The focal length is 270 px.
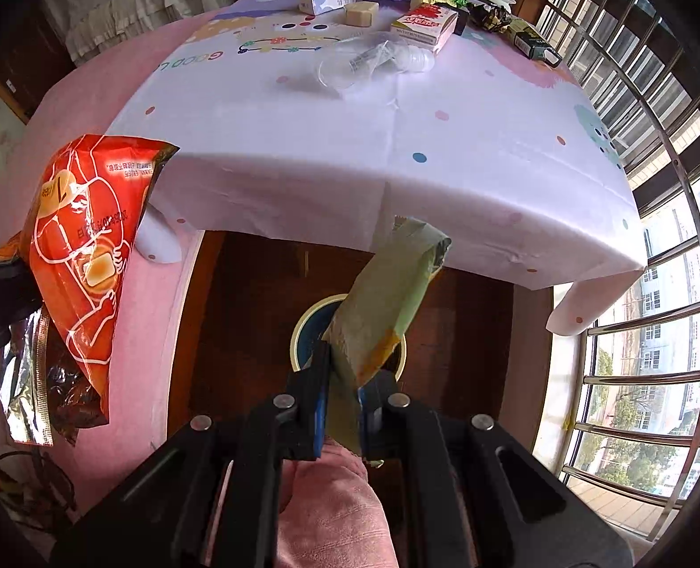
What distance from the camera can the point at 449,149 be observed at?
0.582 feet

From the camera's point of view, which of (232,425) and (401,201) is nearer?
(232,425)

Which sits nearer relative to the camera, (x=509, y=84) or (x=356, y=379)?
(x=356, y=379)

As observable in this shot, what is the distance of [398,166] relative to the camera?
0.169 m

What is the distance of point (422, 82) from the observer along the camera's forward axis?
202mm

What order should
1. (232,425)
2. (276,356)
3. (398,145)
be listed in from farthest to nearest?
(276,356), (398,145), (232,425)

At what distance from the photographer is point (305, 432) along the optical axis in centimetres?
6.6

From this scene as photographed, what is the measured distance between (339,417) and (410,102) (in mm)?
233

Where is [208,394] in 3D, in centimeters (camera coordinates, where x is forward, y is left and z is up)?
(77.1, 47.2, -37.7)

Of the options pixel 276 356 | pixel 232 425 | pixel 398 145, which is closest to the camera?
pixel 232 425

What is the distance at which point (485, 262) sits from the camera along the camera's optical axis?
0.749 feet

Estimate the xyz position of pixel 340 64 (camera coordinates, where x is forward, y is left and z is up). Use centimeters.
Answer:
(17.9, 0.7, 19.1)

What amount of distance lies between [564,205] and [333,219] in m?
0.206

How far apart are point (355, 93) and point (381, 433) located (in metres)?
0.235

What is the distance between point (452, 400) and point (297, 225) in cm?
83.0

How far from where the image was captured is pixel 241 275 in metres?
0.883

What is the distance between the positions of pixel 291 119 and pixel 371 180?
80 millimetres

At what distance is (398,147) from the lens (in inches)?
6.82

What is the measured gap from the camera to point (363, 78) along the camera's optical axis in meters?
0.191

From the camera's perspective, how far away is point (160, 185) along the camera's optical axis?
0.208 meters

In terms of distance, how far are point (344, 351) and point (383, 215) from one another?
133 mm

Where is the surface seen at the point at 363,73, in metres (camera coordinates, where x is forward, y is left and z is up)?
(0.185, -0.013, 0.183)

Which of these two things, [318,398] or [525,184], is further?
[525,184]
